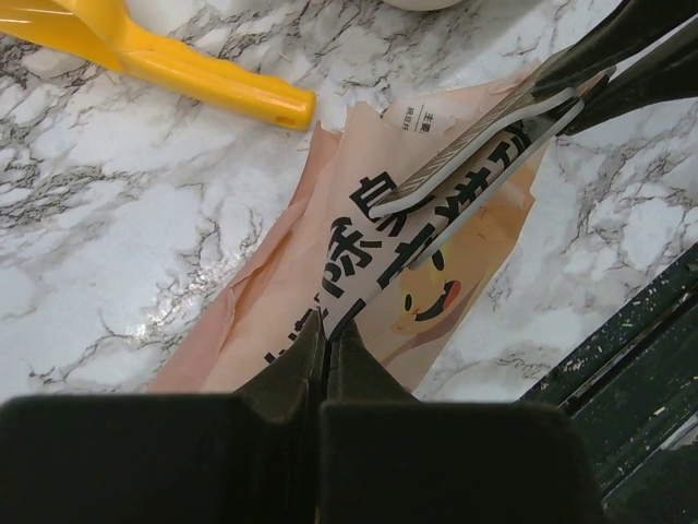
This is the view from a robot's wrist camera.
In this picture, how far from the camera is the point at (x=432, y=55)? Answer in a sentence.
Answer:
From the lens, the point at (x=432, y=55) is about 29.2 cm away.
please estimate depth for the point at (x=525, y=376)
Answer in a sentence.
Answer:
From where the picture was taken, the point at (x=525, y=376) is about 30.2 cm away.
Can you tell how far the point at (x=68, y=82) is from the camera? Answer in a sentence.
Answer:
The range from the camera to the point at (x=68, y=82) is 26.5 cm.
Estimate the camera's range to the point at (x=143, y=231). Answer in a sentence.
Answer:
The estimated depth of the point at (x=143, y=231) from the camera is 27.1 cm.
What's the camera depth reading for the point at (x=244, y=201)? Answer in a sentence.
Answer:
The depth of the point at (x=244, y=201) is 27.9 cm.
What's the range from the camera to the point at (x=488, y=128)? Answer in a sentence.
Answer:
The depth of the point at (x=488, y=128) is 13.5 cm.
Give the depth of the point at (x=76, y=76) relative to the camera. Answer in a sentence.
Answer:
The point at (x=76, y=76) appears at a camera distance of 26.6 cm.
